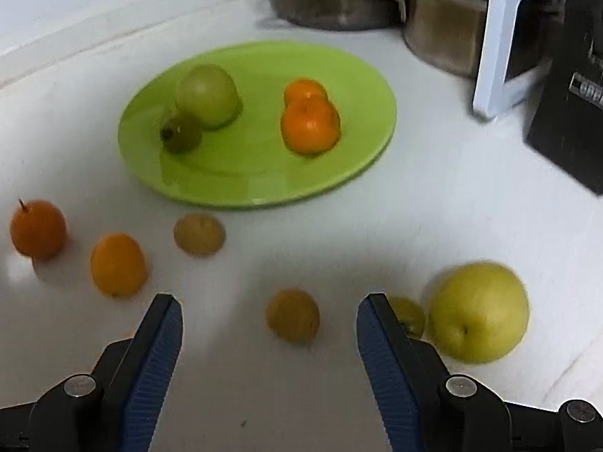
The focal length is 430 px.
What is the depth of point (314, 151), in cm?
29.1
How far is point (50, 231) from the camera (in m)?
0.253
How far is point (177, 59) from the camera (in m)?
0.453
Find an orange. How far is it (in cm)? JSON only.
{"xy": [117, 266], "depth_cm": 22.5}
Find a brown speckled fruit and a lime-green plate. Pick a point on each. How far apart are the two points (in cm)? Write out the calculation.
Brown speckled fruit: pixel (199, 235), depth ≈ 24.3 cm
Lime-green plate: pixel (241, 165), depth ≈ 30.6 cm
Offset across the image ≈ 4.8 cm
Depth offset = 30.6 − 24.3 = 6.3 cm
Distance = √(offset across the image² + depth offset²) = √(4.8² + 6.3²) = 7.9 cm
